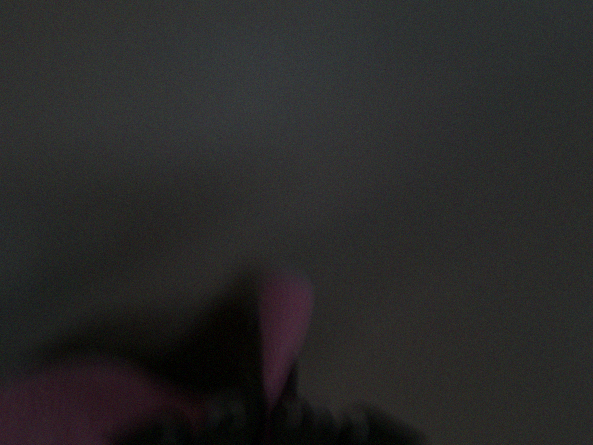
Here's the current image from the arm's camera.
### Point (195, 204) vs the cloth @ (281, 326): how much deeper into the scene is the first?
about 3.5 cm

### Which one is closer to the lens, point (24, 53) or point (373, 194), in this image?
point (24, 53)

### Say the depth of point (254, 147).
about 18.7 cm

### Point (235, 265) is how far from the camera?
about 19.5 cm

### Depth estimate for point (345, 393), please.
about 22.4 cm

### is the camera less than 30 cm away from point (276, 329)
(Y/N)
Y

